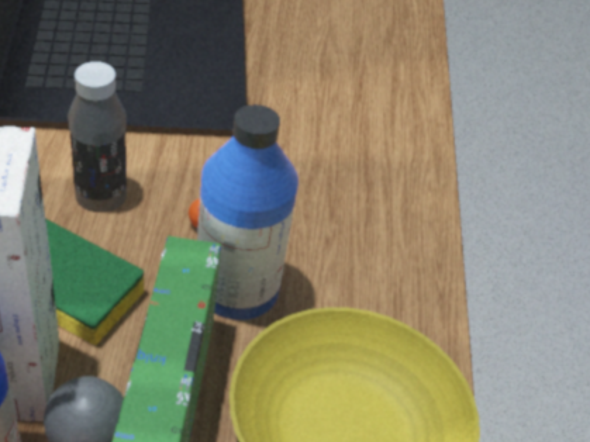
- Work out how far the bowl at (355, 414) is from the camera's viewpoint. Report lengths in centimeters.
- 62.6 cm
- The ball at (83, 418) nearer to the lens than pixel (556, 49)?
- yes
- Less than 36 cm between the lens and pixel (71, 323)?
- no
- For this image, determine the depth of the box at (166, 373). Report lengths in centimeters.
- 53.0 cm
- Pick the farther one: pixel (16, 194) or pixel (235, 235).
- pixel (235, 235)
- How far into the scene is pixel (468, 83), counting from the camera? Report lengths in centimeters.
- 233.0 cm
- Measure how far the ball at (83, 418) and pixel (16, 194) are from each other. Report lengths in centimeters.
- 16.1 cm
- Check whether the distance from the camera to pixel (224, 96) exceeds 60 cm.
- yes
